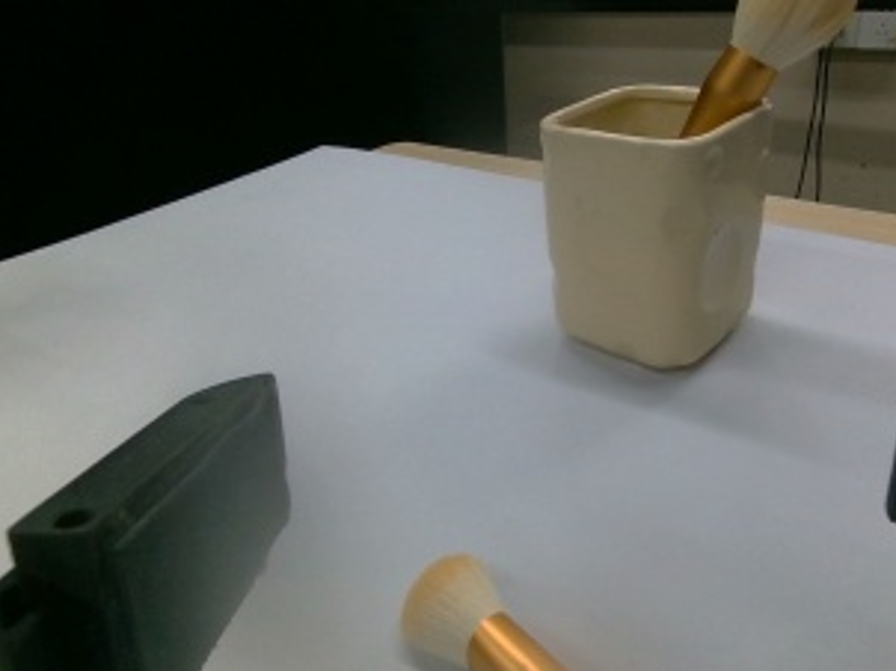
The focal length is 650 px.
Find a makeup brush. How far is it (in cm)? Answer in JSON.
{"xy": [458, 627], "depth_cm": 18.1}
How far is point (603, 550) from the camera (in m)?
0.222
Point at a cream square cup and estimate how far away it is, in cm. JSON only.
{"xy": [654, 194], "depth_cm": 24.9}
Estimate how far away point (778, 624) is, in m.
0.192
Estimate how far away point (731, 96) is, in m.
0.264
